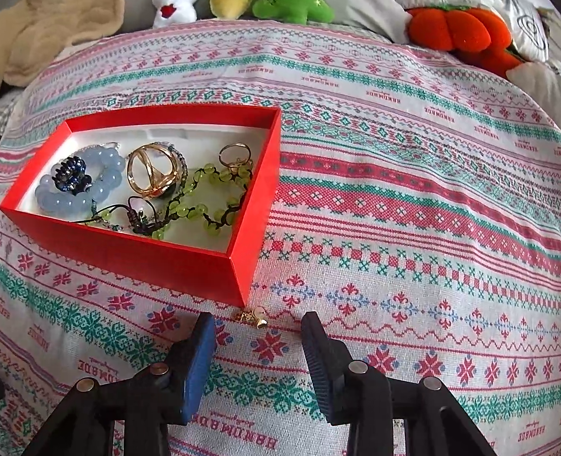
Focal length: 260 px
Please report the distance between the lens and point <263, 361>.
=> roughly 106 millimetres
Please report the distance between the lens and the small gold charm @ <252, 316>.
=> roughly 124 millimetres
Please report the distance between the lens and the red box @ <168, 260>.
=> roughly 94 millimetres
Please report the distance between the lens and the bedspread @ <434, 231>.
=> roughly 153 millimetres
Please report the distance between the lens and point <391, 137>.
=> roughly 212 millimetres
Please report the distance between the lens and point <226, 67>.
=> roughly 262 millimetres
